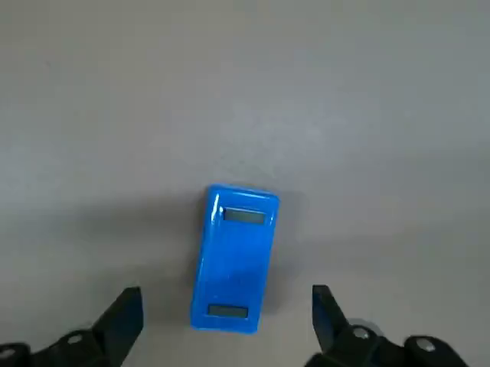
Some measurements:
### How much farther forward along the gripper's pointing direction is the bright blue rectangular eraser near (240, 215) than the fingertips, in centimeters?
6.0 centimeters or so.

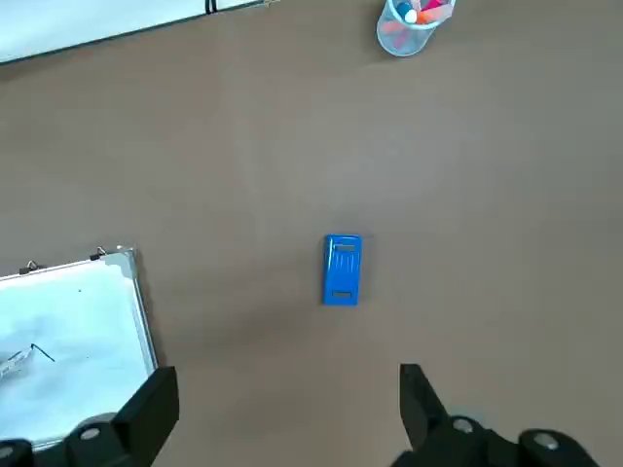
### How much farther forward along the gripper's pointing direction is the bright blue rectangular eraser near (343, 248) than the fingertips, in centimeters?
40.9 centimeters or so.

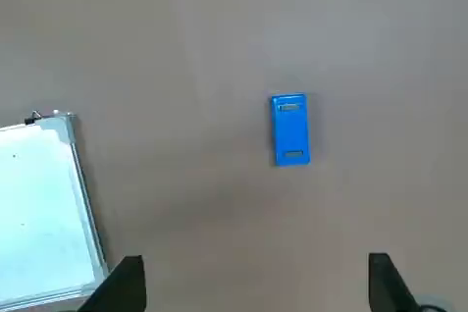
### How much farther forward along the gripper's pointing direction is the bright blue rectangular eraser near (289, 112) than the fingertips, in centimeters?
41.7 centimeters or so.

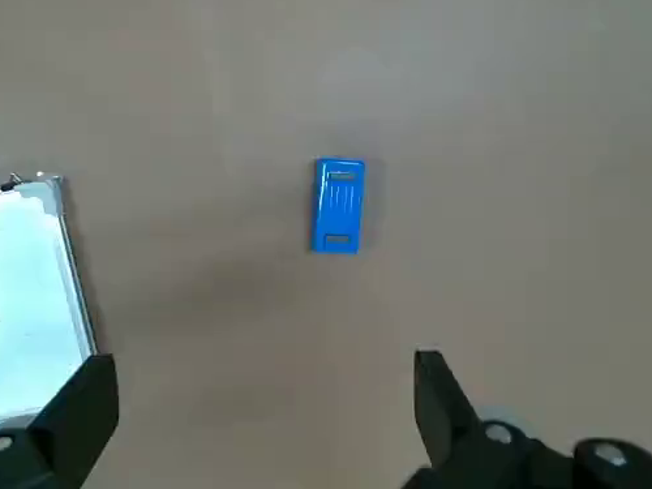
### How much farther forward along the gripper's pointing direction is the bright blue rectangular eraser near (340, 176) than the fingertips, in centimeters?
41.2 centimeters or so.

